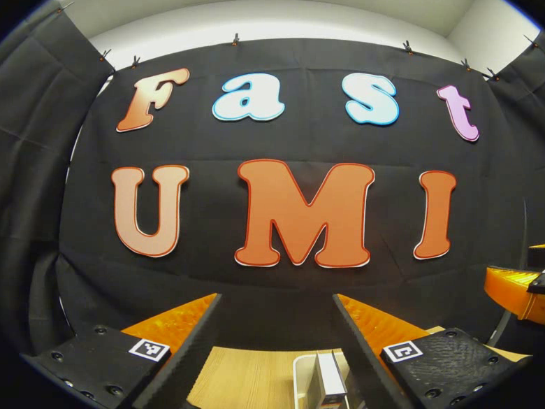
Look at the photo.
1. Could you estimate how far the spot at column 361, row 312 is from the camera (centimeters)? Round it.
The depth is 12 centimeters.
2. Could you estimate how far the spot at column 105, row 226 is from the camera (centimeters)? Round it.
The depth is 64 centimeters.
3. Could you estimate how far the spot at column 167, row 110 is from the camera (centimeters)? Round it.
The depth is 63 centimeters.
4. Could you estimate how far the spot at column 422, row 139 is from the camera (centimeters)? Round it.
The depth is 54 centimeters.
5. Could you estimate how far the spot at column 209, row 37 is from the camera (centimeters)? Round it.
The depth is 65 centimeters.
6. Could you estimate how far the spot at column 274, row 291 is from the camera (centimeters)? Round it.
The depth is 60 centimeters.
